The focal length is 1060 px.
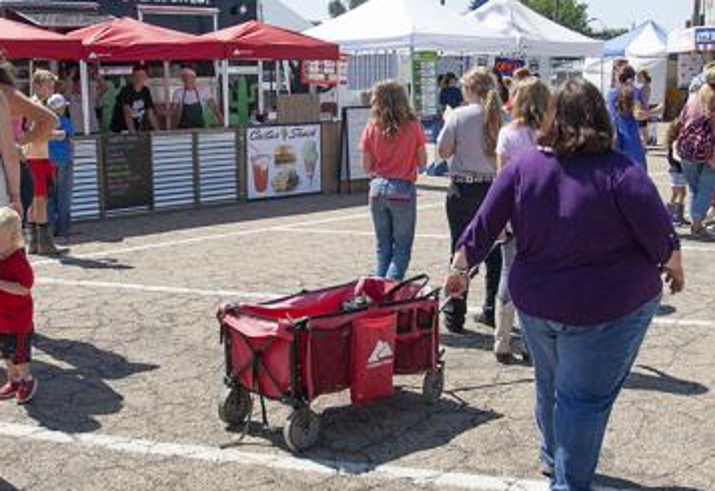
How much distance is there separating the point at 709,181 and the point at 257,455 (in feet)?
23.5

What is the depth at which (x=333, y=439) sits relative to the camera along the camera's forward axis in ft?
16.8

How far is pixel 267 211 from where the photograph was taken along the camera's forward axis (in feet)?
44.3

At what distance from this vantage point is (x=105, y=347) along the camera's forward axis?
22.1 ft

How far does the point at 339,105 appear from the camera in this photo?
24896 millimetres

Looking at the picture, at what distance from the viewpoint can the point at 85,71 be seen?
47.5ft

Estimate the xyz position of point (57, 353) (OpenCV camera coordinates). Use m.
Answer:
(-1.90, 0.68, 6.59)

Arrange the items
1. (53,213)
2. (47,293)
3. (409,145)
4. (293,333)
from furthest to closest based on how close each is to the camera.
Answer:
1. (53,213)
2. (47,293)
3. (409,145)
4. (293,333)

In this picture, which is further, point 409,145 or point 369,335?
point 409,145

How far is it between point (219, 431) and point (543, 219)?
2.15 m

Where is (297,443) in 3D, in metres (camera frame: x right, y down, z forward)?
(-0.28, 0.92, 4.88)

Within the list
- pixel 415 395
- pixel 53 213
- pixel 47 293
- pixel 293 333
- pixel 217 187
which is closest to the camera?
pixel 293 333

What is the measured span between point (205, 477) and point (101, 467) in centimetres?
50

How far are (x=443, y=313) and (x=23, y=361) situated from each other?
2.92 metres

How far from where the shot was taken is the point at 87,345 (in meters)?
6.78

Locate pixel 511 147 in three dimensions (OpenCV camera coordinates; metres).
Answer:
(0.92, -0.58, 6.35)

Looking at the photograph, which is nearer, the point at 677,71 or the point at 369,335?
the point at 369,335

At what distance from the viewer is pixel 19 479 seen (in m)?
4.58

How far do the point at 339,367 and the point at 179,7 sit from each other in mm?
13849

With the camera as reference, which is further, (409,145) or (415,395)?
(409,145)

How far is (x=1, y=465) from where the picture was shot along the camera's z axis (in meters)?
4.74

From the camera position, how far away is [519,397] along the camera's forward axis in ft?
18.8

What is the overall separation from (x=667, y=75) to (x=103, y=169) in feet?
73.7
